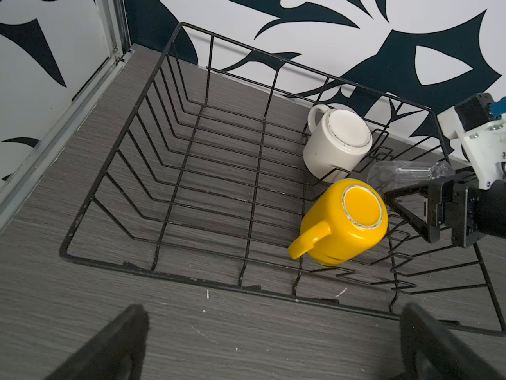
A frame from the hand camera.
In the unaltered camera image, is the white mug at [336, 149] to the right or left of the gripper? right
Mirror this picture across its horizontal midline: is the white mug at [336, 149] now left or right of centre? right
